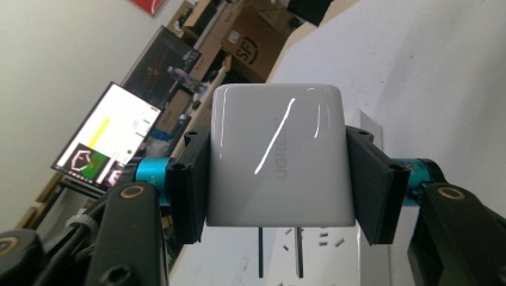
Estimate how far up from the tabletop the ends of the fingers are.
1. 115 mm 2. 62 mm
1. 115 mm

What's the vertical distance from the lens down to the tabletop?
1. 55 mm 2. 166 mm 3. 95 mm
2. 166 mm

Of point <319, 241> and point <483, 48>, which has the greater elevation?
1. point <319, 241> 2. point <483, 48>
1. point <319, 241>

